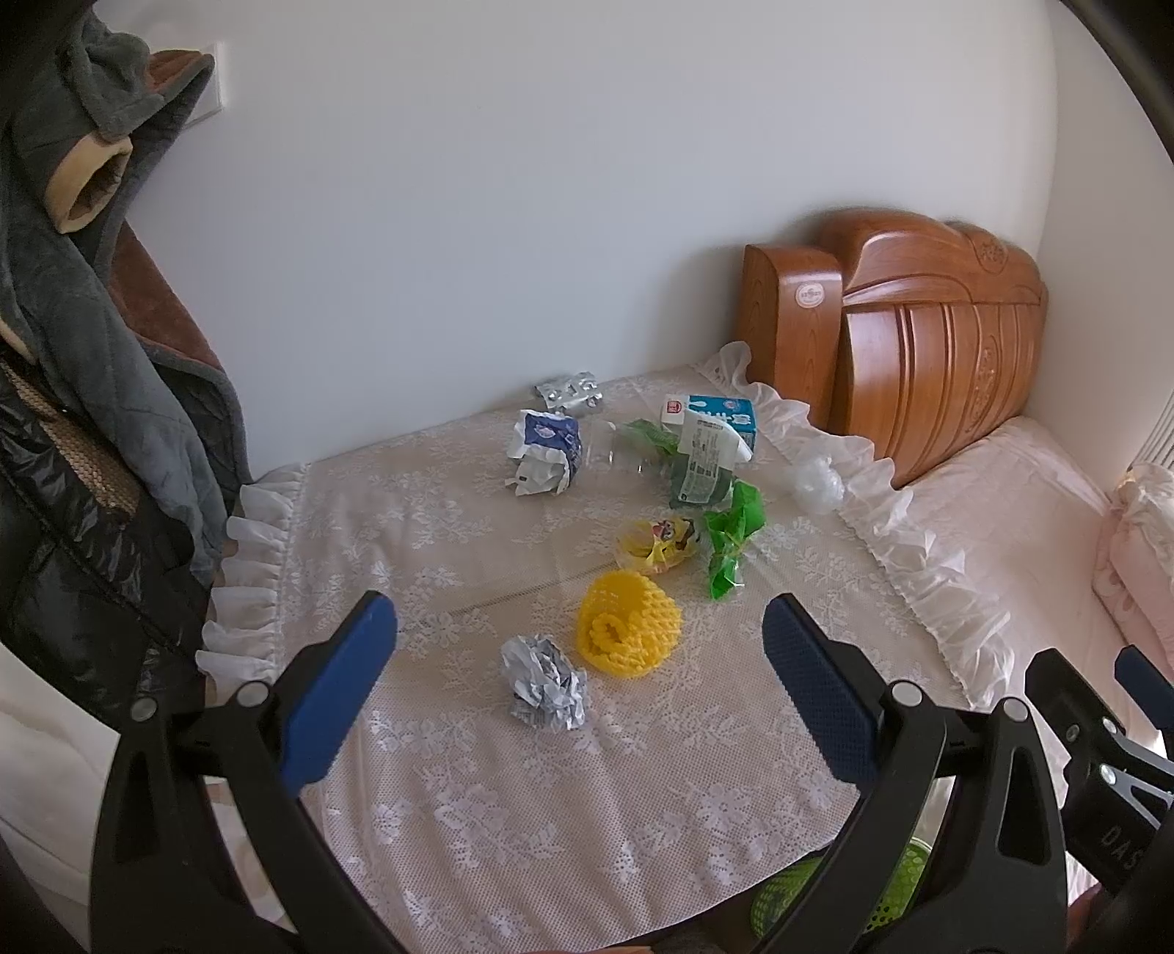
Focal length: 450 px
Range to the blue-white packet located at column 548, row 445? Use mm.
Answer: It's about 442 mm away.
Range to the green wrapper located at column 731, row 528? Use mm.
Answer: It's about 358 mm away.
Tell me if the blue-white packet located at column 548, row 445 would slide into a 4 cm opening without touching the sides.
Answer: no
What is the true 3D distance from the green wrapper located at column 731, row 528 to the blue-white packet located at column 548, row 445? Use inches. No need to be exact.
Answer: Roughly 8 in.
